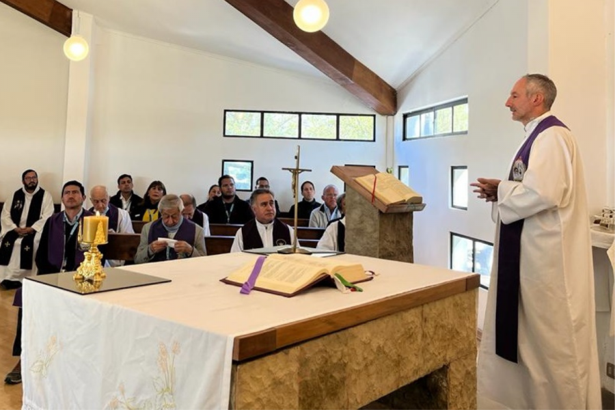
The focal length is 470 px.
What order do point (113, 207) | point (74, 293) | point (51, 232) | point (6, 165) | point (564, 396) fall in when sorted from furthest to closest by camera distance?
point (6, 165) > point (113, 207) > point (51, 232) > point (564, 396) > point (74, 293)

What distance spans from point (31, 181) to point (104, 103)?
1810 mm

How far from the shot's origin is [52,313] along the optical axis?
1.51 m

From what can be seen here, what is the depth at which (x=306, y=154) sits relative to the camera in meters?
7.93

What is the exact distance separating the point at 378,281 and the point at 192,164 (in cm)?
657

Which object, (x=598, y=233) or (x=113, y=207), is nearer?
(x=598, y=233)

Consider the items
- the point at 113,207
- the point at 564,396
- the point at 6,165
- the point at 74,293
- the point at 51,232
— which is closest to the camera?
the point at 74,293

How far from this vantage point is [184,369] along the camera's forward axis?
113 cm

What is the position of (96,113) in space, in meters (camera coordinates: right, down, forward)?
(-3.37, -1.46, 7.56)

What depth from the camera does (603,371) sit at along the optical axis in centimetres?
272

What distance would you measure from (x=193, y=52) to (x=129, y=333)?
7.26m

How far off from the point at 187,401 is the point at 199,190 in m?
6.95

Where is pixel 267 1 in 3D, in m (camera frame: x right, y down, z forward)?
(-0.44, -2.26, 5.25)

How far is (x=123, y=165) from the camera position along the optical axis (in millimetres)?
7652

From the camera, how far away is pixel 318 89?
7914mm

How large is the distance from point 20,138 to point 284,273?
735cm

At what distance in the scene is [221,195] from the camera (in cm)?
700

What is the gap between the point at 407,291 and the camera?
1549 mm

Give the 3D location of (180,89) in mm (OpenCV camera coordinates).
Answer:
(-2099, -1908, 7797)

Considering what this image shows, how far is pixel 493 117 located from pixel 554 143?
2121 mm

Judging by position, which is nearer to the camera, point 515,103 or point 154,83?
point 515,103

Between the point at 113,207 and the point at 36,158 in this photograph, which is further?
the point at 36,158

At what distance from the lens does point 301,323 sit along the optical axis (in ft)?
3.79
